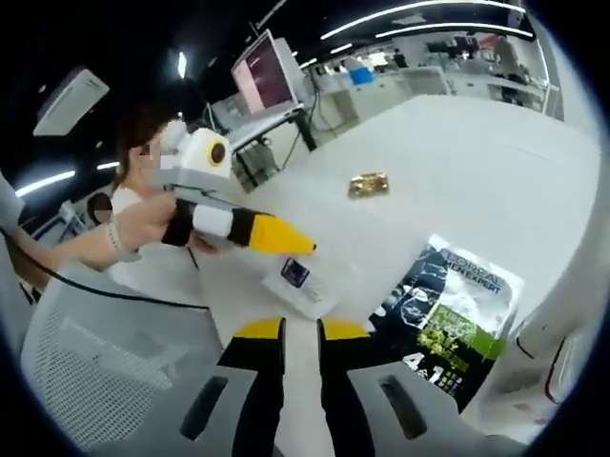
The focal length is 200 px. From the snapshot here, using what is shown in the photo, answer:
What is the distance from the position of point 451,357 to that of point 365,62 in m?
5.366

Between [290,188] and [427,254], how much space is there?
0.298m

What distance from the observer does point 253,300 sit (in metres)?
0.223

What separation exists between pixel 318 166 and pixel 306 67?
202.57 inches

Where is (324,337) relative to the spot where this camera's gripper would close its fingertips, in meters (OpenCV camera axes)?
(0.000, -0.003, -0.040)

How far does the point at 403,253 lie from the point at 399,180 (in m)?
0.146

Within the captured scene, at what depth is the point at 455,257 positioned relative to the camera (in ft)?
0.497

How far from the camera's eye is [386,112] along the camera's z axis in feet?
2.021

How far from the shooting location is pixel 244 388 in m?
0.046

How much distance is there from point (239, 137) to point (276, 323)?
19.04 inches

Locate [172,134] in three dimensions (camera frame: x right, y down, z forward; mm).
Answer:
(-131, -96, 157)

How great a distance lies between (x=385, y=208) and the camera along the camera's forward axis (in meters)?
0.249

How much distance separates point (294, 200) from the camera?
0.363 metres

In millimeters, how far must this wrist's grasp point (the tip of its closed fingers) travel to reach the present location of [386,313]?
65

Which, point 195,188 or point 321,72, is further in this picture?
point 321,72

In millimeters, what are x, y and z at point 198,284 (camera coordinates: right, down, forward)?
(-167, 88, 289)

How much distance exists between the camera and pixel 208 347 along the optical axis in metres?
0.190

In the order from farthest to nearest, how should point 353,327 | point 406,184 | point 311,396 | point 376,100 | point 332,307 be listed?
1. point 376,100
2. point 406,184
3. point 332,307
4. point 311,396
5. point 353,327

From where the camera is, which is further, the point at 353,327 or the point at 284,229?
the point at 284,229

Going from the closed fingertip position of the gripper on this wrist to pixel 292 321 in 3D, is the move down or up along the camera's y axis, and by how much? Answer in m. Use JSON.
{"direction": "down", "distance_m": 0.034}

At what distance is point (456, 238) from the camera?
6.63 inches

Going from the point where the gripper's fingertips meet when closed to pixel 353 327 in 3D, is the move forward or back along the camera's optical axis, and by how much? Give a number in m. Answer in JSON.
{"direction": "back", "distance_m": 0.035}

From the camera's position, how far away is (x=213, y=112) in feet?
3.599

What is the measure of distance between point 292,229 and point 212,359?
174 mm

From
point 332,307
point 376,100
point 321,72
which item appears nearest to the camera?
point 332,307

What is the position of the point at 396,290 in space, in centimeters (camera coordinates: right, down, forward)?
(8.4, 5.5, 16.0)
